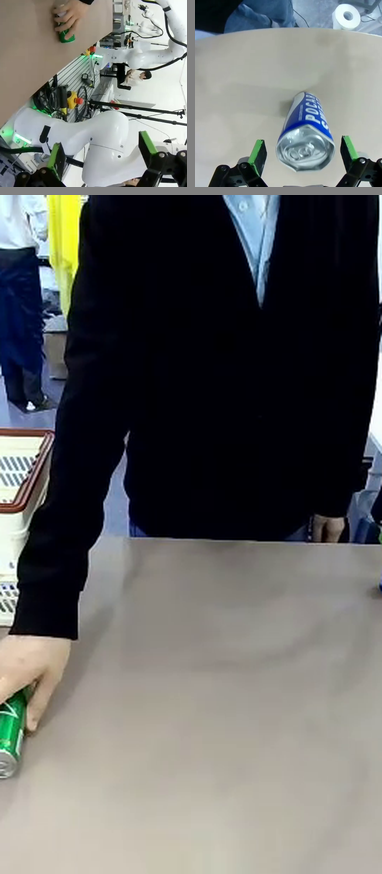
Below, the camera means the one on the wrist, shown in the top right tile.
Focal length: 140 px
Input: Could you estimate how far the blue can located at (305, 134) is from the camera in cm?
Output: 11.4
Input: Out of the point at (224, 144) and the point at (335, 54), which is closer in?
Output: point at (335, 54)
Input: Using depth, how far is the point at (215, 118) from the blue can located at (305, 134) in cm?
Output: 20.7
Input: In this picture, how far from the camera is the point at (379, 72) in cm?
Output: 21.1
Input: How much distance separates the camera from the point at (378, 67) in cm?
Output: 21.0
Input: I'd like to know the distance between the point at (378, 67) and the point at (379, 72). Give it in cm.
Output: 0.9
